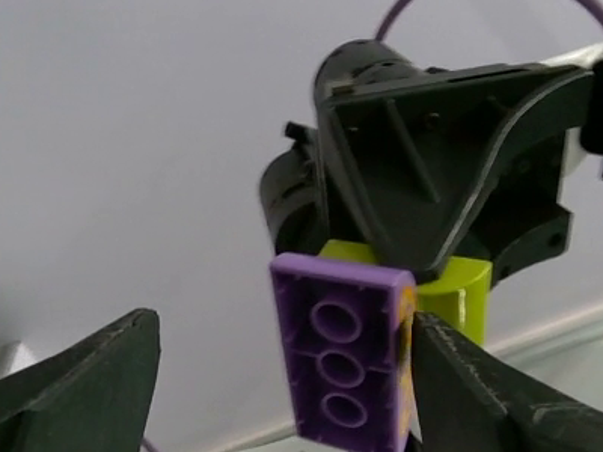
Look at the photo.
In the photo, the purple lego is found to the right of the gripper.
